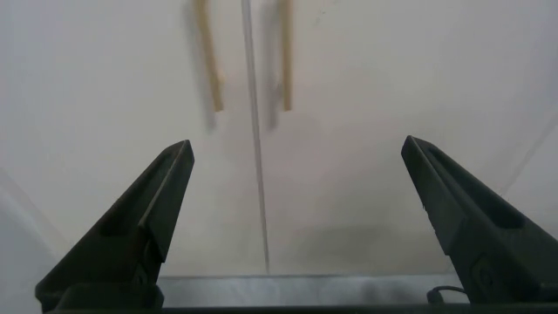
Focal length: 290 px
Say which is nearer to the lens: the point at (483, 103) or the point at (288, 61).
The point at (288, 61).
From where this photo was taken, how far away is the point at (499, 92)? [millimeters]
357 millimetres.
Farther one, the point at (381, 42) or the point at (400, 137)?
The point at (400, 137).
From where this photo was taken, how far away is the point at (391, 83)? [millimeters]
344 millimetres.
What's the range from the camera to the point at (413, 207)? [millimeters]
509 millimetres.
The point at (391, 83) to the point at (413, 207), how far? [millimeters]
264 millimetres.
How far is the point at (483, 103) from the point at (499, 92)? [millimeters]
21 millimetres.
